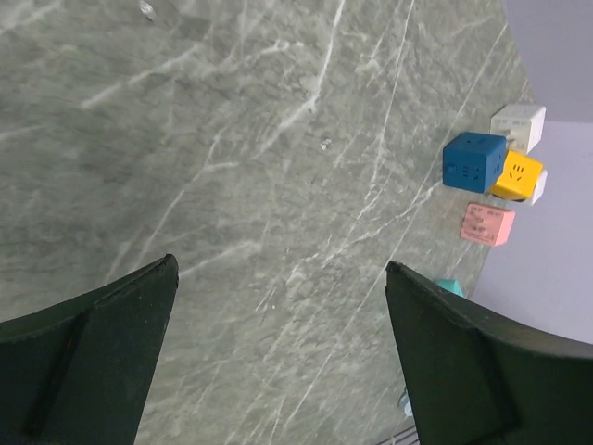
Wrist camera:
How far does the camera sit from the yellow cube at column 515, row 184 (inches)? around 22.0 in
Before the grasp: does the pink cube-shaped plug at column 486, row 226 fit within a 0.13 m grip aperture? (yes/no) yes
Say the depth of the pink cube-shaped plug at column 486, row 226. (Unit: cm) around 58.8 cm
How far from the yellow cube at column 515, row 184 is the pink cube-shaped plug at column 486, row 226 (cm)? around 7.7 cm
